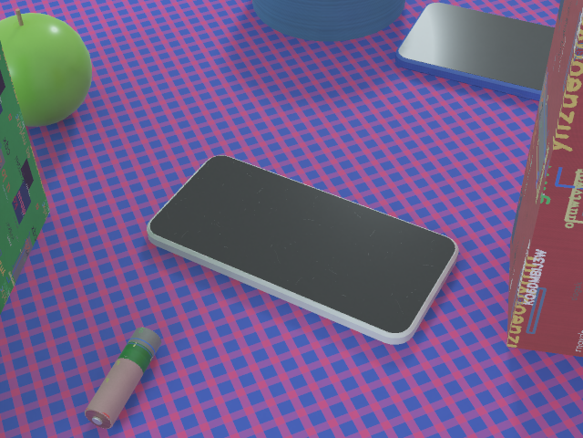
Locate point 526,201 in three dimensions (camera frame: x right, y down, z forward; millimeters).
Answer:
(111, -8, 433)

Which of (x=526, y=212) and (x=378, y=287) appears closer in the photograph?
(x=526, y=212)

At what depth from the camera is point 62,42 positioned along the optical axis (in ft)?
1.780

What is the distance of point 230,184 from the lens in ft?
1.715

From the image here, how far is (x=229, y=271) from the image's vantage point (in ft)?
1.572

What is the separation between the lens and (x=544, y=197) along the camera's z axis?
0.376m

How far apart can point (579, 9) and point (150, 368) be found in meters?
0.254

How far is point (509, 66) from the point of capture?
0.597 metres

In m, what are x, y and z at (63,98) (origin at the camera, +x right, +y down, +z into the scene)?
(-0.136, -0.072, 0.547)

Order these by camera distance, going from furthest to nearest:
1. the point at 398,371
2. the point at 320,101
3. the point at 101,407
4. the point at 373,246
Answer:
the point at 320,101, the point at 373,246, the point at 398,371, the point at 101,407

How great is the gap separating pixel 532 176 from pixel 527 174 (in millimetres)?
22

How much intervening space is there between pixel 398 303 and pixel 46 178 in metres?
0.225

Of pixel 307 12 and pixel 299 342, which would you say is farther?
pixel 307 12

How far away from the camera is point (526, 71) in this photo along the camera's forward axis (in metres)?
0.592

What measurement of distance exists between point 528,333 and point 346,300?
0.090m

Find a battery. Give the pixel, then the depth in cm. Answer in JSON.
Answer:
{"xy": [123, 378], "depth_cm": 42.4}

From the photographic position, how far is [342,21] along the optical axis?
2.051ft

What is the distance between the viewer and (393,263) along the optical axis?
1.566 ft
